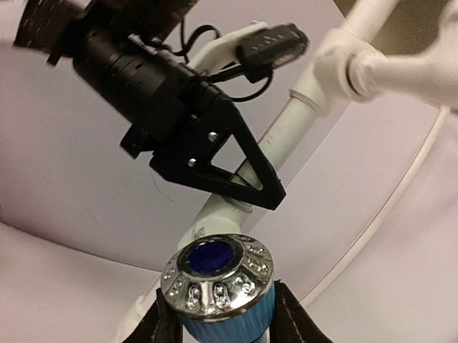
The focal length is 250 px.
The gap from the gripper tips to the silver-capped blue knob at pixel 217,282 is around 32 millimeters.
